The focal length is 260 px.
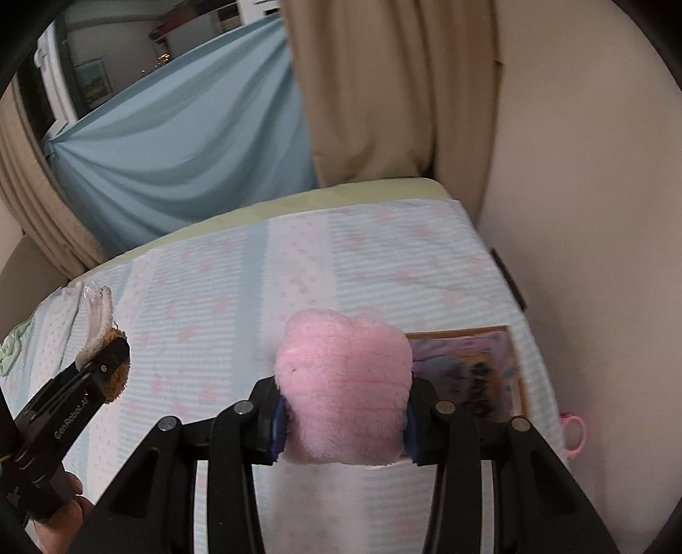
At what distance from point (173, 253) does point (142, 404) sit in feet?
1.38

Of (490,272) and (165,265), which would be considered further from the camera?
(165,265)

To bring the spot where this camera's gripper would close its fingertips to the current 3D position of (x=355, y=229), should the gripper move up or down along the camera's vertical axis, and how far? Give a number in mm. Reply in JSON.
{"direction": "up", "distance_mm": 167}

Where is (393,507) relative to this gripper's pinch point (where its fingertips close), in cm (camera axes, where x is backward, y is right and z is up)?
(-12.4, 6.8, -25.4)

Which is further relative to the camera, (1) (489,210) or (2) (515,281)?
(1) (489,210)

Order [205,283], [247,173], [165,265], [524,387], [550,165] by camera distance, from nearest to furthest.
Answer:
1. [524,387]
2. [550,165]
3. [205,283]
4. [165,265]
5. [247,173]

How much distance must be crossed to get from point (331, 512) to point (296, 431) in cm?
31.1

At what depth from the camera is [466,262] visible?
46.9cm

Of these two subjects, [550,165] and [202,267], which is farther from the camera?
[202,267]

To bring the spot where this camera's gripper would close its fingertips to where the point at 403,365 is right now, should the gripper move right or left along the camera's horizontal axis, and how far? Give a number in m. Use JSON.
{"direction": "right", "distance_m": 0.021}

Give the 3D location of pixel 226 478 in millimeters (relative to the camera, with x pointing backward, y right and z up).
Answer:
(-46, -27, -45)

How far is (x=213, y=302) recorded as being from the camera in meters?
0.51

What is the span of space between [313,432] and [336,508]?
31.1 centimetres

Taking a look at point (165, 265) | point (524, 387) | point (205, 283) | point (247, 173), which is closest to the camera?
point (524, 387)

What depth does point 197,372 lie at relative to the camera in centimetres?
41.7

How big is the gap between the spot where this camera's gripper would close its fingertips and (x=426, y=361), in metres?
0.25

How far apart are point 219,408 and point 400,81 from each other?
756 mm

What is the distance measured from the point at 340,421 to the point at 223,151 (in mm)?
892

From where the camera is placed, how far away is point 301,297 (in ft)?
1.58

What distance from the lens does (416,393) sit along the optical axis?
0.280 feet

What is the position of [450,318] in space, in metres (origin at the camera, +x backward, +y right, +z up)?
(-0.408, 0.182, -0.048)

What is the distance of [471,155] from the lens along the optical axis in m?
0.58

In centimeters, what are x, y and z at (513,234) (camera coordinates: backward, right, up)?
(-56.1, 44.6, 14.2)

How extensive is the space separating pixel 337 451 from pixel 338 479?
297 millimetres

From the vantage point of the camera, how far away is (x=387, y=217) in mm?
572

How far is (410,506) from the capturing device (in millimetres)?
250

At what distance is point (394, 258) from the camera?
0.50 m
